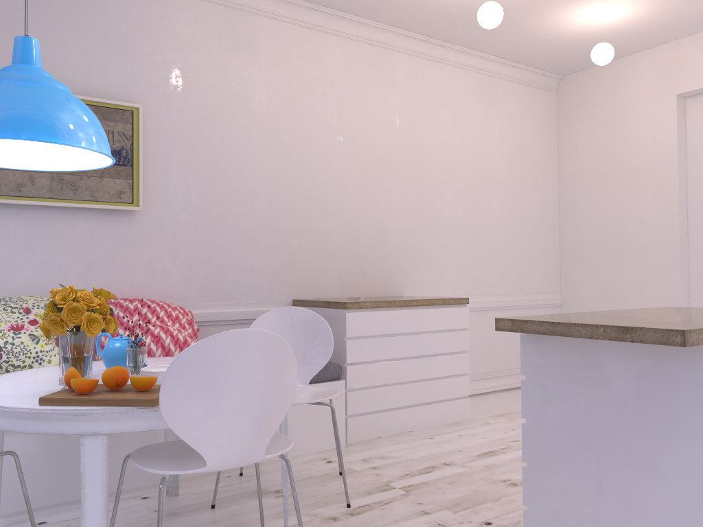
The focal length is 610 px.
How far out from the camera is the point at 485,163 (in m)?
5.38

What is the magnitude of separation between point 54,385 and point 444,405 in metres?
2.64

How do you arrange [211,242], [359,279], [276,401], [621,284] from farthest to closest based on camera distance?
[621,284] > [359,279] > [211,242] > [276,401]

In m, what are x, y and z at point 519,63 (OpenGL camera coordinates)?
(1.53, 1.83, -5.55)

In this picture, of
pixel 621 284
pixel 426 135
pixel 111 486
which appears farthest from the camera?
pixel 621 284

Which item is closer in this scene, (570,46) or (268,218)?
(268,218)

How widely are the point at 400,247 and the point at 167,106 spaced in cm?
203

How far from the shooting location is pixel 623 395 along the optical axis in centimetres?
188

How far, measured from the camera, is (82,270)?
3463mm

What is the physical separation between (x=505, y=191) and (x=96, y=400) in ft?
14.7

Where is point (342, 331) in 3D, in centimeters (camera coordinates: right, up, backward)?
(-6, -41, -368)

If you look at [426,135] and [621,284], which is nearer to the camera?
[426,135]

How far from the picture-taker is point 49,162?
2.35 meters

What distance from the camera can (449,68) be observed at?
5151 millimetres

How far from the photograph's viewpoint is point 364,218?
181 inches

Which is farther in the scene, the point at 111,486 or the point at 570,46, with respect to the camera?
the point at 570,46

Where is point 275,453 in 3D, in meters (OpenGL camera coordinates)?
(-0.24, -0.59, -1.91)

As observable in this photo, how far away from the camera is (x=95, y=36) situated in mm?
3535

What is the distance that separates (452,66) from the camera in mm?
5175

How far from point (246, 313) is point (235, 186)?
844mm

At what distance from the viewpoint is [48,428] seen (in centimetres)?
172

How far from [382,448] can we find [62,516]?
1.69m

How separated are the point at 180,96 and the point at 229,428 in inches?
105
